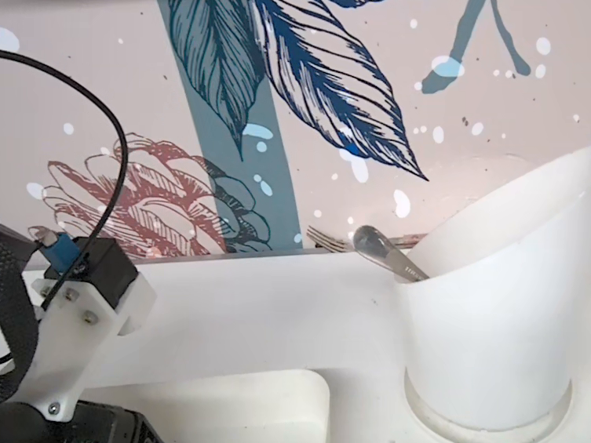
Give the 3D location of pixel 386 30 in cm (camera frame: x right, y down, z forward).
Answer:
(8.1, -14.9, 46.9)

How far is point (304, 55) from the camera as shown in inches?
19.28

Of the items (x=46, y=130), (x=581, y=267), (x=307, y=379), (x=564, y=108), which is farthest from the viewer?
(x=46, y=130)

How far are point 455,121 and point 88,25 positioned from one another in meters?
0.325

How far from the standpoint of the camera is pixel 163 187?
56.9 centimetres

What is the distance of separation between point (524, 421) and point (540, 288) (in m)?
0.104

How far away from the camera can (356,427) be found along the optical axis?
359mm

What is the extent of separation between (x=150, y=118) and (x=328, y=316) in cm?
23.9

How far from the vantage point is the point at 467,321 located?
0.271 meters

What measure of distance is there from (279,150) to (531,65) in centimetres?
24.2

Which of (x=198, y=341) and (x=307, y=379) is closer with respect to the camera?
(x=307, y=379)

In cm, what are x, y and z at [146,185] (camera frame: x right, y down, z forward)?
(-14.2, -2.9, 57.0)

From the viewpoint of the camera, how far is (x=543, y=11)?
44.0 cm

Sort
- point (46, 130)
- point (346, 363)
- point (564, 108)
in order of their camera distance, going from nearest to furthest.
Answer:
1. point (346, 363)
2. point (564, 108)
3. point (46, 130)

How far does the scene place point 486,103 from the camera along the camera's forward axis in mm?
482

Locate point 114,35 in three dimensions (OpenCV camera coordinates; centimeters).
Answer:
(-14.6, -14.2, 51.0)

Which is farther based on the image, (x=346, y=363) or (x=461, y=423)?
(x=346, y=363)

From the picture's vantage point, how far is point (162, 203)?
57.9 centimetres

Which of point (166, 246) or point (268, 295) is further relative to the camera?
point (166, 246)

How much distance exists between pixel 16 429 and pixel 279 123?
1.092 feet

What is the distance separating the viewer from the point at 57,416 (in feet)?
0.927

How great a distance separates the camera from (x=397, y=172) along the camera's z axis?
525 mm

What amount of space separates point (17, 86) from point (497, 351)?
0.478 meters
